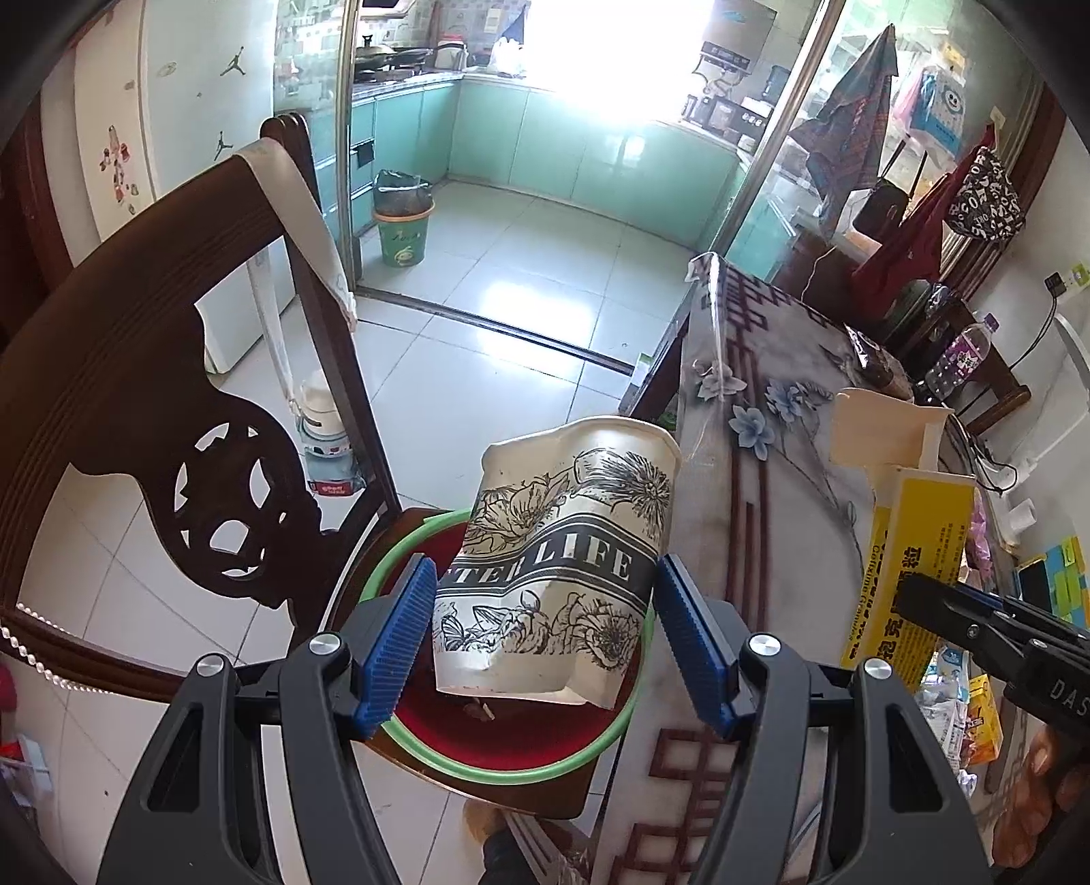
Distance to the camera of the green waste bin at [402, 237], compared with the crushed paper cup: farther.
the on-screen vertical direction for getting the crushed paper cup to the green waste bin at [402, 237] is up
